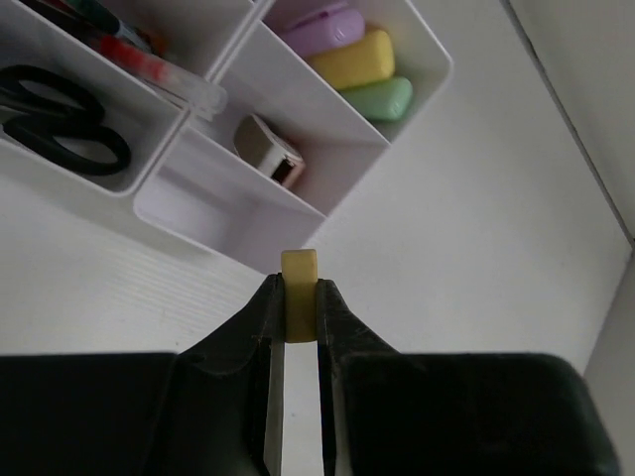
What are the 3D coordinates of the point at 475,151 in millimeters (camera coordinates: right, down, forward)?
(177, -105, 439)

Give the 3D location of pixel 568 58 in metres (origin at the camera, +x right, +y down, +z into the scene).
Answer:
(0.312, -0.234, 0.483)

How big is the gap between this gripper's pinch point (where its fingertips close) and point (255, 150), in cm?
12.3

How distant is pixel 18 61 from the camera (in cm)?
19.6

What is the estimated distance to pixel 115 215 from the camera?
0.245 m

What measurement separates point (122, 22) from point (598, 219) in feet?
2.473

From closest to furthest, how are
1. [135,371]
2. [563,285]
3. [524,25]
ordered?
[135,371] < [524,25] < [563,285]

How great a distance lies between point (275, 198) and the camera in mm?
239

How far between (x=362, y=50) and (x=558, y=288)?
582 millimetres

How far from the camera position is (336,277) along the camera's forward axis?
1.172ft

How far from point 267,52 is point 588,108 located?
1.800 ft

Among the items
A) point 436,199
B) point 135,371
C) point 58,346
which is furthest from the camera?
point 436,199

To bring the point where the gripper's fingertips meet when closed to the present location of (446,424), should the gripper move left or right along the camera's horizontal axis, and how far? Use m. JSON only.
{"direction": "right", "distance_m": 0.016}

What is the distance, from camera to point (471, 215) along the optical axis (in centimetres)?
45.6

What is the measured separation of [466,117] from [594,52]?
0.196 metres

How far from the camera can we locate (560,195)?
1.873 feet

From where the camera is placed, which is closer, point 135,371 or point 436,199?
point 135,371

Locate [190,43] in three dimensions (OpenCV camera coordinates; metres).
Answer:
(-0.072, -0.111, 0.213)

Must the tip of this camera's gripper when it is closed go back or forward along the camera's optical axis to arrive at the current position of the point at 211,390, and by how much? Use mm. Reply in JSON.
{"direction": "back", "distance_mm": 104}

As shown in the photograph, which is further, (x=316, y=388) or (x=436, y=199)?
(x=436, y=199)

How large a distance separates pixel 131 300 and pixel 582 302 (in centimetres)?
73.9

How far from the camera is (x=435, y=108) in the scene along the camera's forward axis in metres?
0.390

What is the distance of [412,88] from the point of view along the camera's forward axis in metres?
0.210

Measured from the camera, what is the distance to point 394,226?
1.268 ft

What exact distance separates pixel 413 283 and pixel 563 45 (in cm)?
35.1

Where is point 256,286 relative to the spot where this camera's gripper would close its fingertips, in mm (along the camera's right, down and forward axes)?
(-45, 18, 162)

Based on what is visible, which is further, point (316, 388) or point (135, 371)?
point (316, 388)
